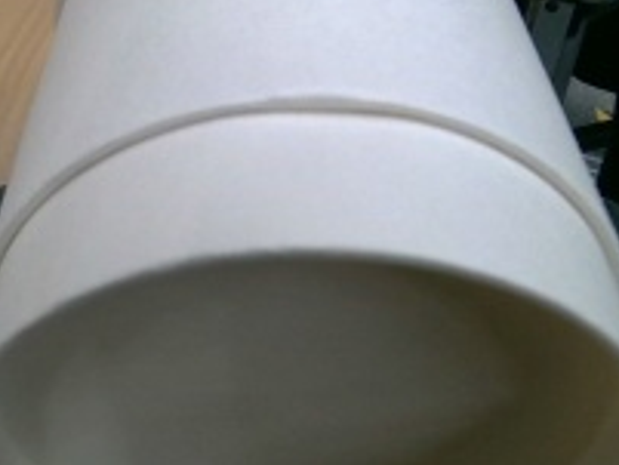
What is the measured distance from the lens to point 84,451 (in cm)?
8.2

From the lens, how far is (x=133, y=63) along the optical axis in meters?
0.07

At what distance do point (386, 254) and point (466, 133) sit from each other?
0.68 inches

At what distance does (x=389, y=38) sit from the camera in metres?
0.07

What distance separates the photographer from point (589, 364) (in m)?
0.07

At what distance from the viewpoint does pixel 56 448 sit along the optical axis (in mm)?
80

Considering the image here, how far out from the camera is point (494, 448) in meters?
0.09

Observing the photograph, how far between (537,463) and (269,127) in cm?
5.4

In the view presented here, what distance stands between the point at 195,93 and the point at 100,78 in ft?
0.05

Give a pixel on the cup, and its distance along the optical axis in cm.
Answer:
[294,124], 5.7 cm

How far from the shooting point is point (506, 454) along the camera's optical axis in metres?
0.09

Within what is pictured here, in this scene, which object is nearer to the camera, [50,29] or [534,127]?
[534,127]

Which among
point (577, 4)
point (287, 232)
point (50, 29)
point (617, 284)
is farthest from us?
point (50, 29)

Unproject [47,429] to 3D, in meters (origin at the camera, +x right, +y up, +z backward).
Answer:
(-0.032, -0.024, -0.078)

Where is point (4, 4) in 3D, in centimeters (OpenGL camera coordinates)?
(-17.1, 12.8, -34.5)

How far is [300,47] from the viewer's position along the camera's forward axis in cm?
6.3

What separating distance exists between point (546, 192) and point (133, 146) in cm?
3.8

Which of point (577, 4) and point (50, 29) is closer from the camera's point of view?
point (577, 4)
